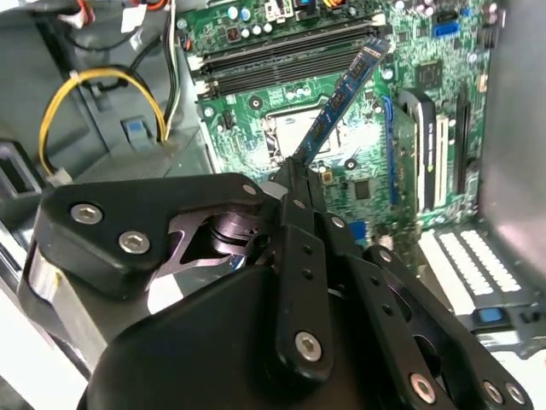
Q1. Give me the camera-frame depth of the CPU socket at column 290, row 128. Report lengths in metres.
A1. 0.304

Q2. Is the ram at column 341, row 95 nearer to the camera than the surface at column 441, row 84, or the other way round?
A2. ram at column 341, row 95

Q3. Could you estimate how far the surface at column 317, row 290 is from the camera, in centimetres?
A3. 8.1

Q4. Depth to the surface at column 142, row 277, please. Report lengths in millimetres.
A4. 72

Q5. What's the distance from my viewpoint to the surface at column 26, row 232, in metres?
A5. 0.203

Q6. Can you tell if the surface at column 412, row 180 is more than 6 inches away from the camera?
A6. Yes

